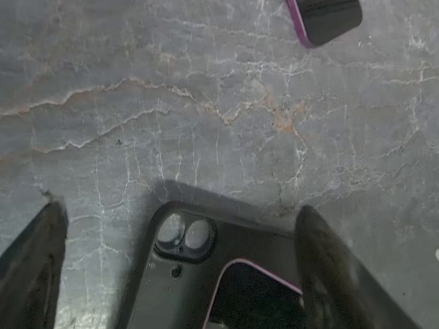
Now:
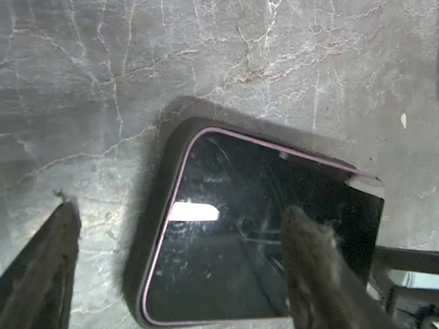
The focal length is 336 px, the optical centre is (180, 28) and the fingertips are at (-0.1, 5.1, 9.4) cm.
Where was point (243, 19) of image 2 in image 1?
[276, 165]
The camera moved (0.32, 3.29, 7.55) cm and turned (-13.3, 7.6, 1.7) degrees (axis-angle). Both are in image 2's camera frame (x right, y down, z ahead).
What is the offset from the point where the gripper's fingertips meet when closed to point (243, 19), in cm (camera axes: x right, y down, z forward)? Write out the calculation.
Same point in image 1: (276, 165)
Lens distortion: small, but non-square pixels can throw off triangulation
Depth ≈ 16.3 cm
Right of the camera = (x - centre x) · depth / focal length = (243 - 180) · 16.3 / 336 = 3.1 cm
Down from the camera = (y - centre y) · depth / focal length = (19 - 28) · 16.3 / 336 = -0.4 cm
Offset = (right, down, depth) - fingertips = (3.1, -0.4, 16.3) - (-0.1, 5.1, 9.4) = (3.2, -5.5, 6.9) cm
Would closing now pinch that exact spot? no
